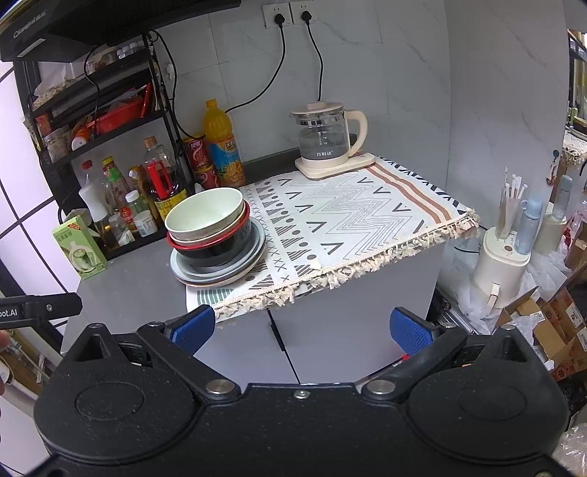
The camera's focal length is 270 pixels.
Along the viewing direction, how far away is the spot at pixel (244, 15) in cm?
57.8
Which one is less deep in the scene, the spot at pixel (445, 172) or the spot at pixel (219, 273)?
spot at pixel (219, 273)
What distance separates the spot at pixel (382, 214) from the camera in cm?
57.8
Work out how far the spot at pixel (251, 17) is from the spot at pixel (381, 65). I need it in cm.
49.0
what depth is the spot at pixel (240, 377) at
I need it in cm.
63.5
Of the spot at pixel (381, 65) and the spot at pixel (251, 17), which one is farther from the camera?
spot at pixel (381, 65)
